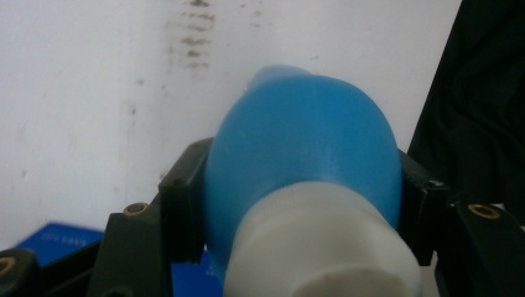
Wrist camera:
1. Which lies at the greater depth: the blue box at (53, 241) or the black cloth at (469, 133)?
black cloth
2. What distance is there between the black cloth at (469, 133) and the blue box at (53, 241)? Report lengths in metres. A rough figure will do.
0.54
